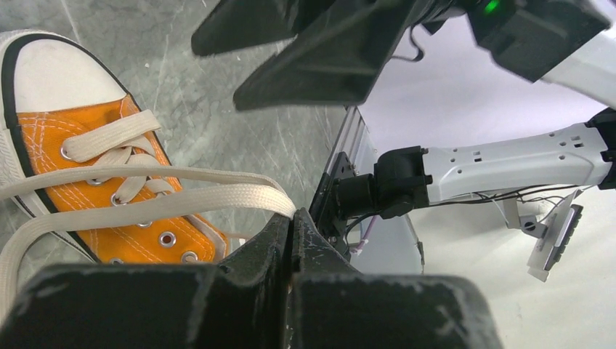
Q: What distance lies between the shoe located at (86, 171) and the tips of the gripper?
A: 11.0 cm.
